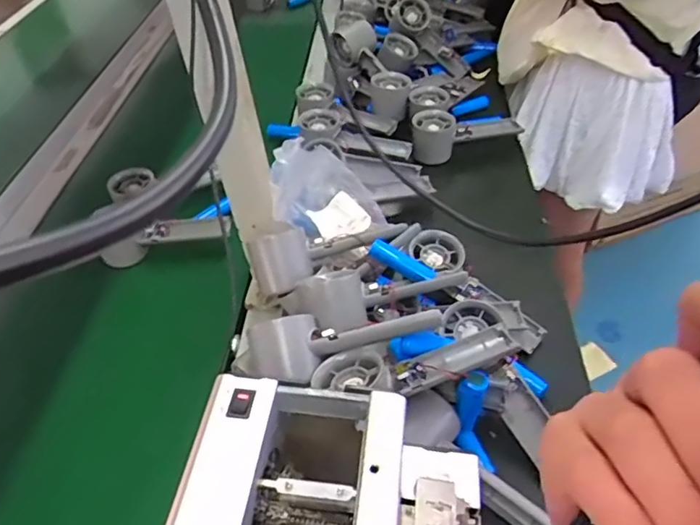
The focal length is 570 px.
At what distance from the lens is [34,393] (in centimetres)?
69.9

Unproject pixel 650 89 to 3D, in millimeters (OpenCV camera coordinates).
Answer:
(429, -247, 817)

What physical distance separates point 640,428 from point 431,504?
191 millimetres

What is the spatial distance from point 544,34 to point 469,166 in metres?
0.194

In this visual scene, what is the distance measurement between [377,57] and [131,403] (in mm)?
618

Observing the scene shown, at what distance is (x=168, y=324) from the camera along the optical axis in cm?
74.0

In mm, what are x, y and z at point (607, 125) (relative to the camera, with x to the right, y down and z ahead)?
(373, -199, 831)

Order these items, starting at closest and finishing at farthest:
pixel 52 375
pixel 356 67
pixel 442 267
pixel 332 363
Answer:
pixel 332 363
pixel 442 267
pixel 52 375
pixel 356 67

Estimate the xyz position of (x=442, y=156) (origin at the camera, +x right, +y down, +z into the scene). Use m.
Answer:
(0.130, -0.150, 0.806)

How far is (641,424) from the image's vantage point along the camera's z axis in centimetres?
19.4

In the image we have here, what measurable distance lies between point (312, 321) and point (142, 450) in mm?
446

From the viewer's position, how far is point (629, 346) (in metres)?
1.498

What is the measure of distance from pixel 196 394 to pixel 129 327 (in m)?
0.134

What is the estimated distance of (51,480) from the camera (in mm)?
718

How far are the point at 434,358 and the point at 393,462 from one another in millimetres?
134

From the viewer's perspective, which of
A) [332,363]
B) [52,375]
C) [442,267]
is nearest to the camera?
[332,363]

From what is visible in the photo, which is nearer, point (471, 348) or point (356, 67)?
point (471, 348)

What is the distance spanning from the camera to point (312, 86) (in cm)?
84.5

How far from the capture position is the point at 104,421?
744 mm

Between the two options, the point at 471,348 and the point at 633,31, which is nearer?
the point at 471,348

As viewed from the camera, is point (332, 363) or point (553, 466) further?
point (332, 363)

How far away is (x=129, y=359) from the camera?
741mm

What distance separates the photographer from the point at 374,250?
1.811 ft
